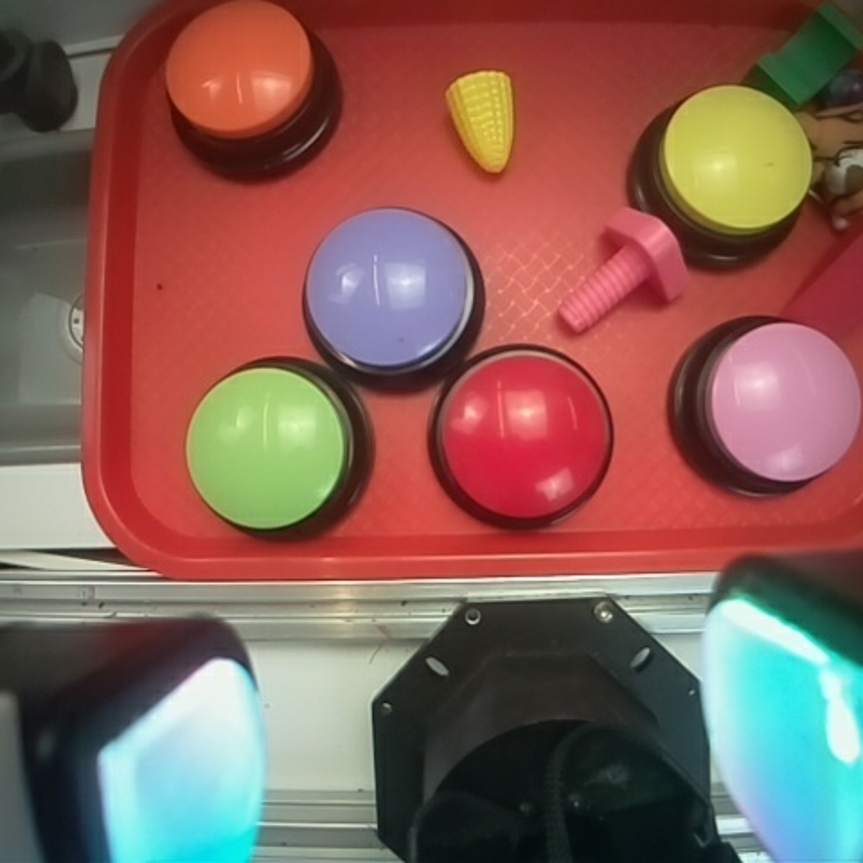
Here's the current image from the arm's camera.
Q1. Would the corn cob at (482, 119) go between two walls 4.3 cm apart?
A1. yes

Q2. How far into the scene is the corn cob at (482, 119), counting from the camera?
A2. ~27.6 cm

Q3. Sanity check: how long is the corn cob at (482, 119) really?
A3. ~4.1 cm

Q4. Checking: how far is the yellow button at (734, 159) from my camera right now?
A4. ~26.3 cm

